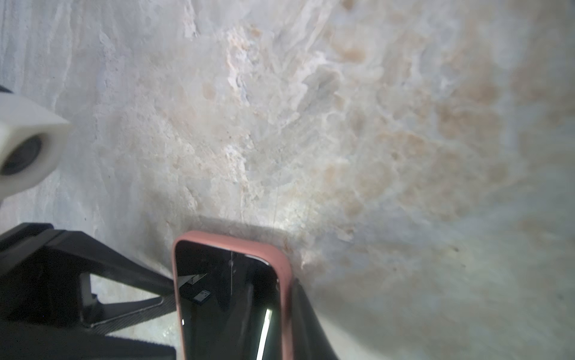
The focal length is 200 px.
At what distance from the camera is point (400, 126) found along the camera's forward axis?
0.073 meters

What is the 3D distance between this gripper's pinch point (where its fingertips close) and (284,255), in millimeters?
18

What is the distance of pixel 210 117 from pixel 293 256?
0.261 ft

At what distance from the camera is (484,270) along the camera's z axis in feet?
0.224

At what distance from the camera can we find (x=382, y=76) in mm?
73

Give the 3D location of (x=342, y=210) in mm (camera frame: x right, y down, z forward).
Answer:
(30, 12, 86)

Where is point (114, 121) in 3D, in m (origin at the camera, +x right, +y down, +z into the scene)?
(-0.113, -0.040, 0.145)

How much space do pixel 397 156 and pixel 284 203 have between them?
50 mm

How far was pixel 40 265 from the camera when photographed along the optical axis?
0.108 m

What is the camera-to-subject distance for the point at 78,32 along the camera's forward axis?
0.489ft

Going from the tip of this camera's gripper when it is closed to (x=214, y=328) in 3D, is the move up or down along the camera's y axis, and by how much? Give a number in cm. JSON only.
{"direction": "down", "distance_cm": 2.6}

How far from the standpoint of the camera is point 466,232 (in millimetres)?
69

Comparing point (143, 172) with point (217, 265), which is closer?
point (217, 265)

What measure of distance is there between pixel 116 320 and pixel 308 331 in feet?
0.442

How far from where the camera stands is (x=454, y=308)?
7.3 cm

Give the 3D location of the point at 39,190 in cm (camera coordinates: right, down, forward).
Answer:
(-25.3, 1.0, 21.9)

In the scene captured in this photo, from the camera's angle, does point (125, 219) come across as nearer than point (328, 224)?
No

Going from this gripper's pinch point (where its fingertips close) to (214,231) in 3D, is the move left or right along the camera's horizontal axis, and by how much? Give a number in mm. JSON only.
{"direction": "left", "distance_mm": 32}

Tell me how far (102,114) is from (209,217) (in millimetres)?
116

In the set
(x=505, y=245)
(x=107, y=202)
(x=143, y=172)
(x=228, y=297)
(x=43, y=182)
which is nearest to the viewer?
(x=505, y=245)

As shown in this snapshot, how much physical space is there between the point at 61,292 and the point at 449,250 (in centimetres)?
19.3

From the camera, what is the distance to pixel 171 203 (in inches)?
5.15

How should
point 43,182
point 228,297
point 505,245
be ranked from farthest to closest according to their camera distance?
point 43,182 → point 228,297 → point 505,245

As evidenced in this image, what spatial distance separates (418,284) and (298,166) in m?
0.064

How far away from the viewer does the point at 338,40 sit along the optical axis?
7.8 cm

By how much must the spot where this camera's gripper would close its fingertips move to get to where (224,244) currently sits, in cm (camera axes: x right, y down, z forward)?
(-2.3, -2.0, 0.7)

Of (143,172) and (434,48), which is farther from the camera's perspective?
(143,172)
